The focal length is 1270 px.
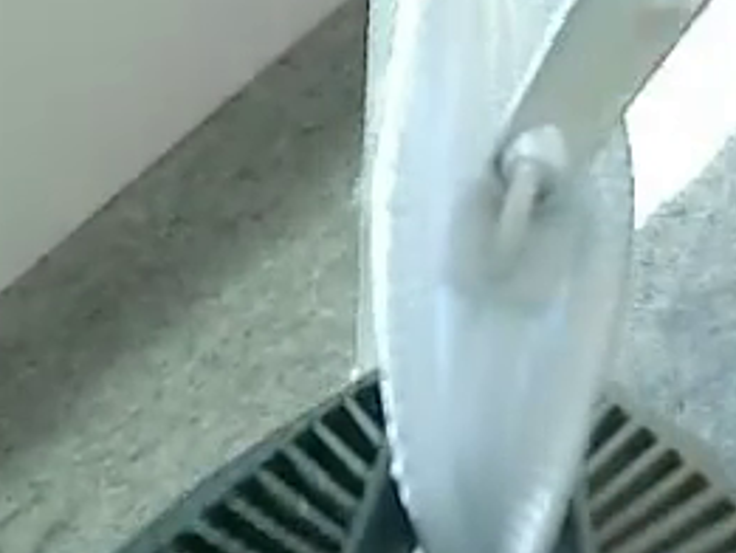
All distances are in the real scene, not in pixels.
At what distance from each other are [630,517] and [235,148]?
44.4cm

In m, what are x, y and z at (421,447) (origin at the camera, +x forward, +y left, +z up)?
(0.107, -0.005, -0.014)

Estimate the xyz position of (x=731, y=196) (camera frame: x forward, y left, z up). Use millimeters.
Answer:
(367, -107, 23)

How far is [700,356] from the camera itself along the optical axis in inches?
12.82

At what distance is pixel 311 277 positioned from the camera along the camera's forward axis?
1.430 feet

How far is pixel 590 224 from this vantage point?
0.343ft

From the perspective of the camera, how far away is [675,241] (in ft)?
1.19

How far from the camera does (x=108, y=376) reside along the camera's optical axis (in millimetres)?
448

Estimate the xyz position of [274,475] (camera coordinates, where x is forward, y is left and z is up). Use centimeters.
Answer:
(11.4, 0.8, -1.7)

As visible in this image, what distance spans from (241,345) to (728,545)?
1.094 feet

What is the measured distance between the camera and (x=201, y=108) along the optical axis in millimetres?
566

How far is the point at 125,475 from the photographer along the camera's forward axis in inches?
15.81

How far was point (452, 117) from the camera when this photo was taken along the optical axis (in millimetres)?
105

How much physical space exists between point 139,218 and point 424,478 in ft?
1.41

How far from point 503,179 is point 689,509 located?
3.1 cm

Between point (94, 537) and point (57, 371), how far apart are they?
9.4 centimetres

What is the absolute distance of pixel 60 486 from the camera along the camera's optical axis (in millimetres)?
413
